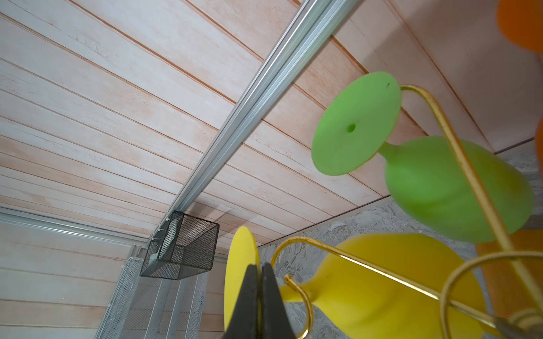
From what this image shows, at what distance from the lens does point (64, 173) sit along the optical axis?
0.480m

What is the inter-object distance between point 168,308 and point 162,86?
0.787 m

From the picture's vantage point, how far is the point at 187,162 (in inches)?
16.39

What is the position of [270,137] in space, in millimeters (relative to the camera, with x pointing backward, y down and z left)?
(-340, -50, -21)

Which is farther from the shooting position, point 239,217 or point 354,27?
point 239,217

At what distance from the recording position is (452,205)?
14.8 cm

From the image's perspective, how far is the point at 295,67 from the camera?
193mm

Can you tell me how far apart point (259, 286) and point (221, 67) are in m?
0.249

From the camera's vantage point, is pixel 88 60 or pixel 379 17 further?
pixel 88 60

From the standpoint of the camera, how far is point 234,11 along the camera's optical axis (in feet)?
0.669

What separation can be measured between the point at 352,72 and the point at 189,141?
0.290 metres

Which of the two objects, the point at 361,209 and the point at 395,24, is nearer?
the point at 395,24

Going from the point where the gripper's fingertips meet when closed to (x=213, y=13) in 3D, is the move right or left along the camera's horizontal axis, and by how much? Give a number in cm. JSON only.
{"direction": "left", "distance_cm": 4.7}

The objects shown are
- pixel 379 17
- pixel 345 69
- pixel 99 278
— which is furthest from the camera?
pixel 99 278

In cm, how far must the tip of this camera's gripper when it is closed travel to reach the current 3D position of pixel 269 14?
23.2

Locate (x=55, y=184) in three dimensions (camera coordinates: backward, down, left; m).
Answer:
(-0.518, 0.046, 0.555)

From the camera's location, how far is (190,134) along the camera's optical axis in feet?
1.157

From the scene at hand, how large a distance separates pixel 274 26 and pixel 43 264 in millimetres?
964

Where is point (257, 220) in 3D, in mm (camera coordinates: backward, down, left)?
(-614, 165, 2)

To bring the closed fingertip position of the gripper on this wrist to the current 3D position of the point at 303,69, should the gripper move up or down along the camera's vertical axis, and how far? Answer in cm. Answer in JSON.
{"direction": "up", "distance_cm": 16.9}

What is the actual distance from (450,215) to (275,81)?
0.193 metres

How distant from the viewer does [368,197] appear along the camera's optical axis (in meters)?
0.455

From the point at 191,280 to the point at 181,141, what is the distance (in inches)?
24.69

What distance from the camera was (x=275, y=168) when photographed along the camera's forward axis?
0.406 metres

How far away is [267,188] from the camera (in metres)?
0.469

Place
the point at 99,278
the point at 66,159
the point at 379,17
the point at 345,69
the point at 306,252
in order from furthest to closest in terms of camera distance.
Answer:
the point at 99,278
the point at 306,252
the point at 66,159
the point at 345,69
the point at 379,17

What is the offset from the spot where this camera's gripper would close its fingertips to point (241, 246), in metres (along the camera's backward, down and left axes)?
(-0.026, -0.003, 0.009)
